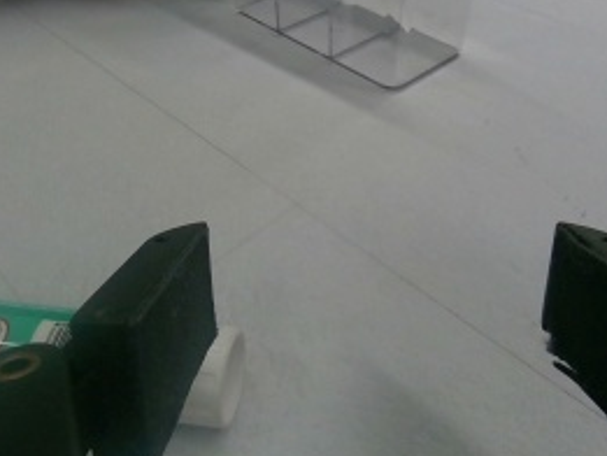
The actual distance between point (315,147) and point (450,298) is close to 9.1 cm.
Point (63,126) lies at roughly 23.6 cm from the camera.
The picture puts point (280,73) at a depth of 26.3 cm.
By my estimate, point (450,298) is 16.6 cm from the camera.
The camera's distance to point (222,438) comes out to 13.7 cm.
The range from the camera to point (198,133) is 23.0 cm.
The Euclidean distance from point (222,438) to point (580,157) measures 18.3 cm.
